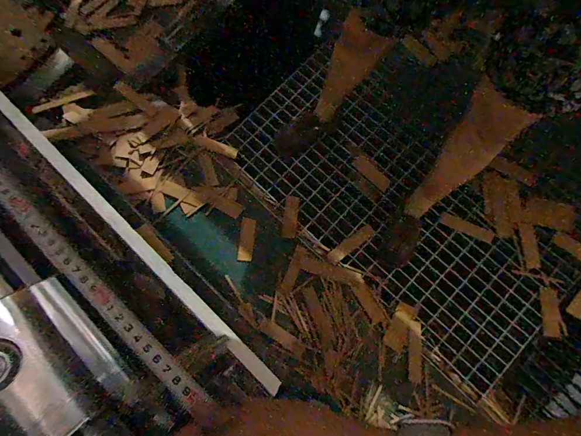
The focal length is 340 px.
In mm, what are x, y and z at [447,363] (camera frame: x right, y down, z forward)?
(439, 408, 945)

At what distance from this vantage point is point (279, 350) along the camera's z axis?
0.94 m

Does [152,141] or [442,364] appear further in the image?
[152,141]

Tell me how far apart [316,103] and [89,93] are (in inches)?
29.97

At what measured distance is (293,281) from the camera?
100.8cm

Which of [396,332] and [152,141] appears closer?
[396,332]

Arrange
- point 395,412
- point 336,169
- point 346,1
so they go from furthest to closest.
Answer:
point 346,1
point 336,169
point 395,412

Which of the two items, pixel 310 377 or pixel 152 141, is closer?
pixel 310 377

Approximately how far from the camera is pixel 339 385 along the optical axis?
923 mm

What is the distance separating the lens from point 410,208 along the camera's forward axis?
3.287ft

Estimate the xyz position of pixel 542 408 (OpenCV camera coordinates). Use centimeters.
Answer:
(63.5, 48.0, 85.1)

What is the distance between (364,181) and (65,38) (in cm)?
101.3

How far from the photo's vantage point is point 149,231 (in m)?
1.04

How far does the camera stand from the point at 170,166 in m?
1.11

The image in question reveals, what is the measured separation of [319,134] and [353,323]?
58.6 centimetres

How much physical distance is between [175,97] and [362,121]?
2.120 ft

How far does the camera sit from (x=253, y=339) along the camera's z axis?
949 mm

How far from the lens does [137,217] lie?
103.8cm

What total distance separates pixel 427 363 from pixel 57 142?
1207 millimetres

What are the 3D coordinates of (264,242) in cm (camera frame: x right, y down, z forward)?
(-8.0, 7.6, 103.3)

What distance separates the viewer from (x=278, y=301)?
0.99 m

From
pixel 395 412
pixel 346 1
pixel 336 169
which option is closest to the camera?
pixel 395 412

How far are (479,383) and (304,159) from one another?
80.6 cm
